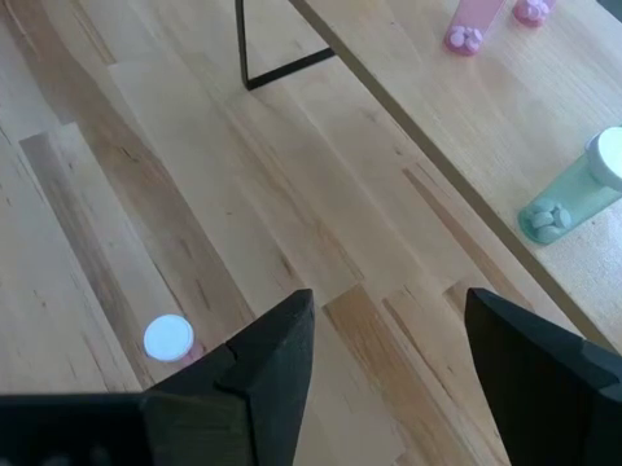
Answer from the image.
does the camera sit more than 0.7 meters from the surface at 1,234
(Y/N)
N
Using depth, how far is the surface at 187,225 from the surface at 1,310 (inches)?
5.2 inches
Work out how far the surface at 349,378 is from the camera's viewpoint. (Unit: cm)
30.7 centimeters
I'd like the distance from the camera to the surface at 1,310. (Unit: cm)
31.0 centimeters
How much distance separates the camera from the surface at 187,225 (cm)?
34.6 centimeters
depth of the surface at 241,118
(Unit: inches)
15.5 inches
